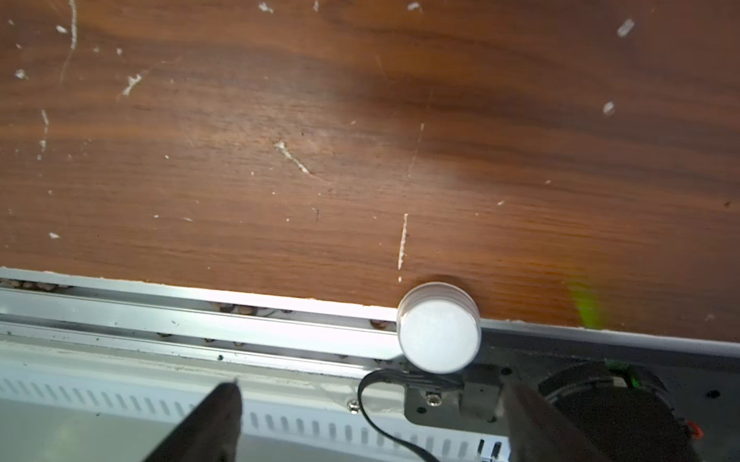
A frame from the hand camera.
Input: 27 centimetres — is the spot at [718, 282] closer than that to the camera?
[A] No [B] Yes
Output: B
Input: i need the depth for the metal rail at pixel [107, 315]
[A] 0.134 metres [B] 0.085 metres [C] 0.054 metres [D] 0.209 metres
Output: D
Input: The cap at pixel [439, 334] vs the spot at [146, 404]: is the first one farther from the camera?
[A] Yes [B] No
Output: B
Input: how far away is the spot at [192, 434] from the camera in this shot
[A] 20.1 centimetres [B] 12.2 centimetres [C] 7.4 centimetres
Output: C
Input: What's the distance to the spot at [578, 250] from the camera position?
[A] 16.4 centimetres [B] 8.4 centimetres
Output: A
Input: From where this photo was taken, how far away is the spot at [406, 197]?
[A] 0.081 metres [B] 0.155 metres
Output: B
